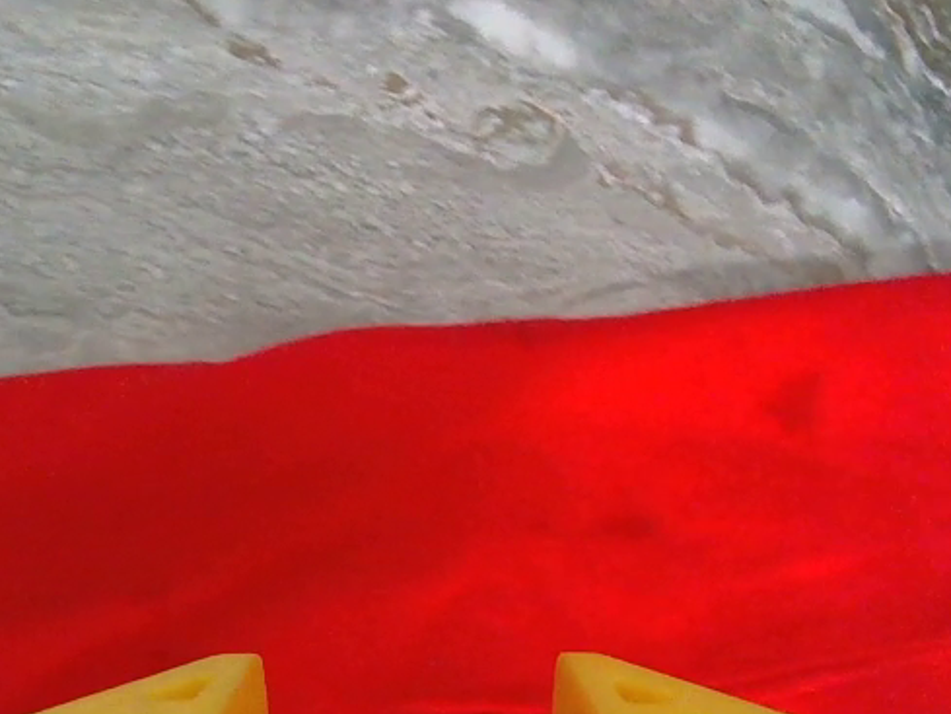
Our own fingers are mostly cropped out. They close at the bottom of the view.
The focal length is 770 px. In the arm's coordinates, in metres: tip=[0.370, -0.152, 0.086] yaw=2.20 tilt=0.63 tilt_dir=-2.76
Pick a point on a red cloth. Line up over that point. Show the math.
Red cloth: at (749, 497)
Going straight down, the gripper lands at: (353, 631)
Offset right in the image ≈ 0.089 m
Offset up in the image ≈ 0.028 m
Image right, in the arm's axes = (cos(yaw), sin(yaw)) = (cos(2.20), sin(2.20)) = (-0.589, 0.808)
Image up, in the arm's axes = (-sin(yaw), cos(yaw)) = (-0.808, -0.589)
Move = offset right · image right + offset up · image up = 0.089 · (-0.589, 0.808) + 0.028 · (-0.808, -0.589) = (-0.075, 0.055) m
New position = tip + move = (0.370, -0.152) + (-0.075, 0.055) = (0.295, -0.097) m
Distance to move = √((-0.075)² + 0.055²) = 0.093 m
Already lined up (within 0.02 m)? 0.093 ≥ 0.02, so no
